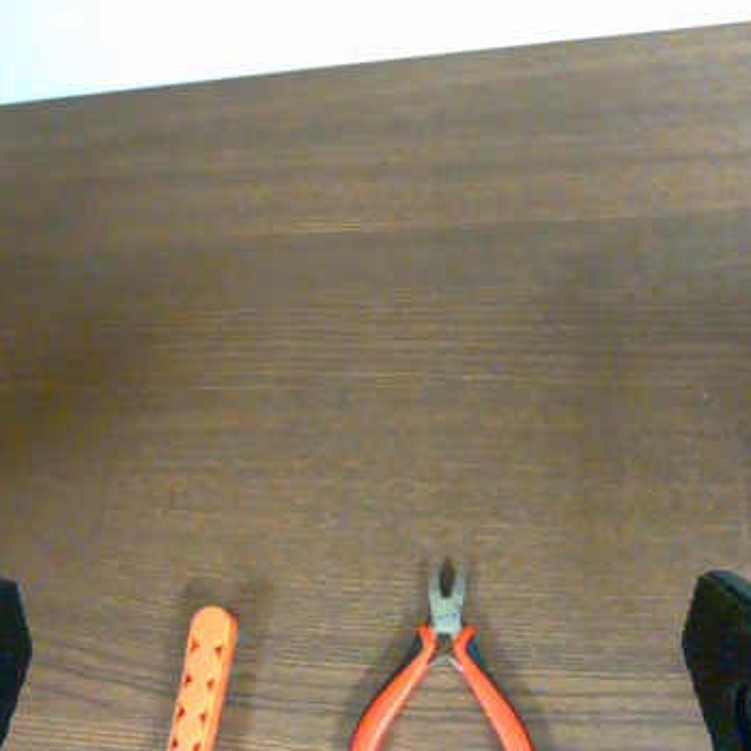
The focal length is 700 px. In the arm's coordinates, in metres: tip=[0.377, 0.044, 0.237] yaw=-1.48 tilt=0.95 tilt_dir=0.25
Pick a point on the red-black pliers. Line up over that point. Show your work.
Red-black pliers: at (442, 629)
Where the gripper would land: (474, 690)
Offset right in the image: about -0.013 m
Offset up in the image: about 0.026 m
Image right, in the arm's axes = (cos(yaw), sin(yaw)) = (cos(-1.48), sin(-1.48)) = (0.091, -0.996)
Image up, in the arm's axes = (-sin(yaw), cos(yaw)) = (0.996, 0.091)
Move = offset right * image right + offset up * image up = -0.013 * (0.091, -0.996) + 0.026 * (0.996, 0.091) = (0.025, 0.015) m
New position = tip + move = (0.377, 0.044) + (0.025, 0.015) = (0.402, 0.059) m
Distance to move = sqrt(0.025^2 + 0.015^2) = 0.029 m
Lined up already (within 0.02 m)? 0.029 >= 0.02, so no
